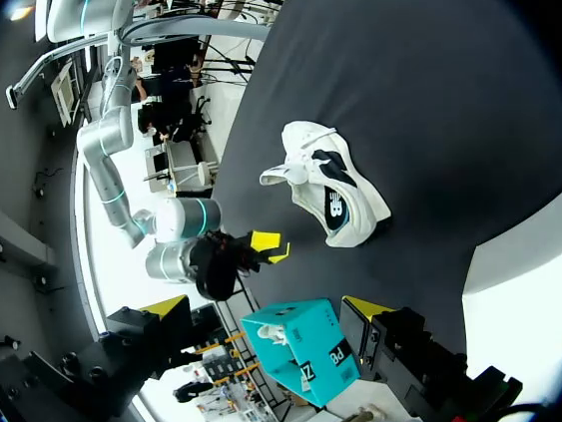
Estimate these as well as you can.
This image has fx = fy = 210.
Find how much deeper point (366,91) is than point (434,125) in this image. Measure in centimetres.

approx. 7.5 centimeters

Checking: how far is point (252,371) from my camera right now? Measure in centimetres.

approx. 244.5 centimeters

In this image, is point (337,205) over 50 centimeters away from the camera? Return a boolean.

false

Point (330,163) is less than 20 centimeters from camera, true? Return a boolean.

false

Is point (344,243) or is point (137,201) the farther one from the camera?

point (137,201)

Not the pixel distance, the real one: how far is point (434,125) from point (137,201)? Measure in centimetres.

approx. 387.4 centimeters

